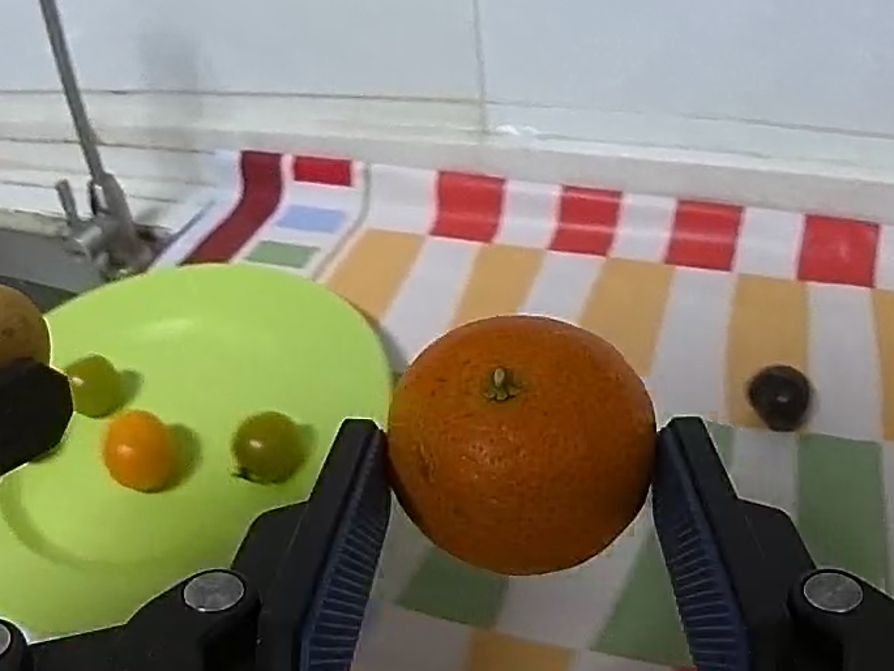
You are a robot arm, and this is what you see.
[INFO] proximity winner the large orange at (x=520, y=430) vs the green fruit at (x=265, y=441): the large orange
[INFO] the large orange at (x=520, y=430) breadth: 3.9 cm
